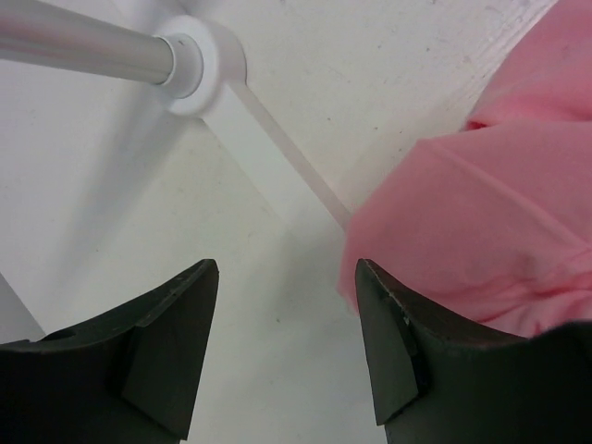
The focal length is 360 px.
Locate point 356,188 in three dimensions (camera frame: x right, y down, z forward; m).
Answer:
(0.034, -0.022, 0.210)

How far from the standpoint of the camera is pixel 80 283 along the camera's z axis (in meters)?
0.362

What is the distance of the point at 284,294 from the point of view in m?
0.251

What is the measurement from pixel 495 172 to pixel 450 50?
0.254 feet

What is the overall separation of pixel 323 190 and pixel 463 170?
0.292 feet

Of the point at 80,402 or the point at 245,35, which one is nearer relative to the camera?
the point at 80,402

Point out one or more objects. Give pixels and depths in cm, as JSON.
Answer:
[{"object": "t-shirt", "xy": [481, 214], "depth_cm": 13.4}]

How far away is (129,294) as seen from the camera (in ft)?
1.086

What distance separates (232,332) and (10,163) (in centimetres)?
29.8

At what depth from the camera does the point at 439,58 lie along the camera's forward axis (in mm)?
174

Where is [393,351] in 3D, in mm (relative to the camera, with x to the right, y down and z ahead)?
(24, 31, 90)

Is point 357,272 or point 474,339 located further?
point 357,272

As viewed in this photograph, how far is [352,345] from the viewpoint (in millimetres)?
236

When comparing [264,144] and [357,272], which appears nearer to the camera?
[357,272]

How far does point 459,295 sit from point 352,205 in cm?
8.8

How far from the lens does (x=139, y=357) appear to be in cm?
7.9

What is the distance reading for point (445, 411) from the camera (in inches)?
2.49

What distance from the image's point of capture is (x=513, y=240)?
0.417ft
